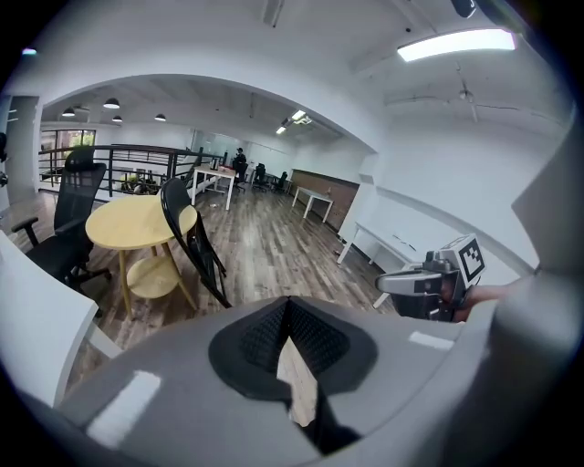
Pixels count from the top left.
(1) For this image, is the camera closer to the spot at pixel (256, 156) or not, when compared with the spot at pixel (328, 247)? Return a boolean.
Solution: false
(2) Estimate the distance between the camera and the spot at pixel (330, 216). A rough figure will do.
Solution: approximately 4.0 m
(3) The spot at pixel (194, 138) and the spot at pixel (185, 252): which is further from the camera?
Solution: the spot at pixel (194, 138)
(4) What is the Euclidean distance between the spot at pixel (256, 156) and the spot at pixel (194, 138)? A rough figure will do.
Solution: approximately 3.4 m
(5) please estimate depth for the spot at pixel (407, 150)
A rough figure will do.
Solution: approximately 1.9 m
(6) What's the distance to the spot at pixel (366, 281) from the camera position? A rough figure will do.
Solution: approximately 1.9 m
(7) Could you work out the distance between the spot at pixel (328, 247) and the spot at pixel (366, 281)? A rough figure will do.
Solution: approximately 1.0 m
